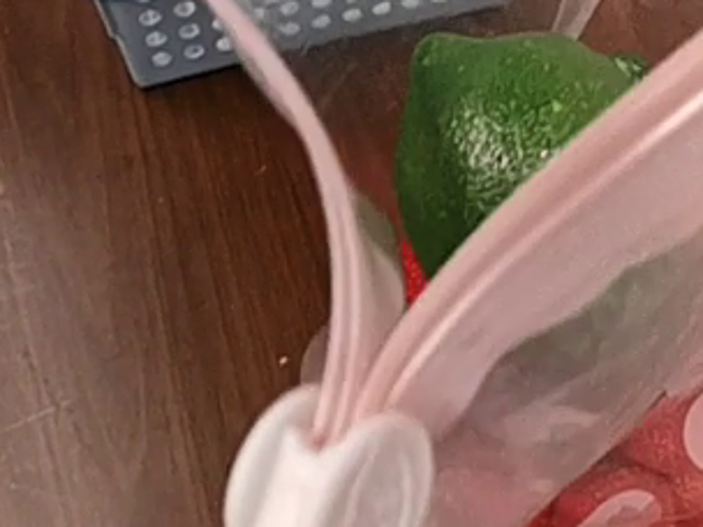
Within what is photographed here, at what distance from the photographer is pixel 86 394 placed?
29.5 cm

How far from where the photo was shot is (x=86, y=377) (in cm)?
29.7

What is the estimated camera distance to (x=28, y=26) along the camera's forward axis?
364 millimetres

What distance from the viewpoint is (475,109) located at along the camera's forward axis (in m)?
0.157

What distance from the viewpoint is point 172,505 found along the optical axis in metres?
0.281

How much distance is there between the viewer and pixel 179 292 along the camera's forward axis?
0.313 meters

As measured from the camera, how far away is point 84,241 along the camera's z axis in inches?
12.58

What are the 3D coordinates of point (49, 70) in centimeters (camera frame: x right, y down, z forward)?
(-14.5, -9.5, 35.3)

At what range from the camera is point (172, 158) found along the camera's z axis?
337 mm

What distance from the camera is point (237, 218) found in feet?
1.073
